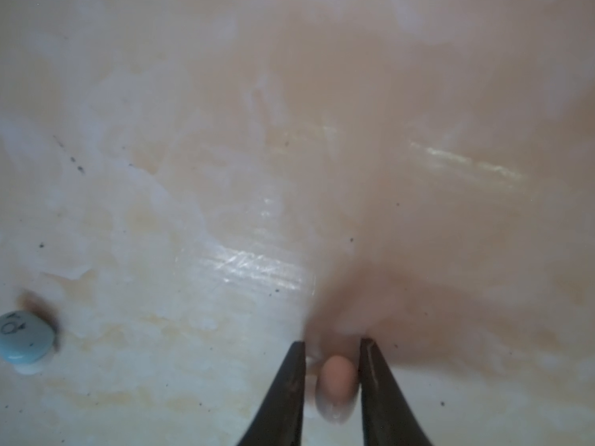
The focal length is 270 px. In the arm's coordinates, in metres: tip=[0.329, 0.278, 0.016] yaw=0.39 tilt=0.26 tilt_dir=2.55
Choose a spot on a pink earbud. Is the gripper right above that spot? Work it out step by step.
Pink earbud: at (335, 382)
Spot straight below the gripper: (331, 357)
Offset right in the image ≈ 0.002 m
Offset up in the image ≈ -0.003 m
Image right, in the arm's axes = (cos(yaw), sin(yaw)) = (cos(0.39), sin(0.39)) = (0.925, 0.380)
Image up, in the arm's axes = (-sin(yaw), cos(yaw)) = (-0.380, 0.925)
Move = offset right × image right + offset up × image up = 0.002 × (0.925, 0.380) + (-0.003) × (-0.380, 0.925) = (0.003, -0.002) m
Goal = tip + move = (0.329, 0.278) + (0.003, -0.002) = (0.332, 0.276) m
Length of the move = √(0.003² + (-0.002)²) = 0.004 m
Lined up (within 0.02 m)? 0.004 < 0.02, so yes
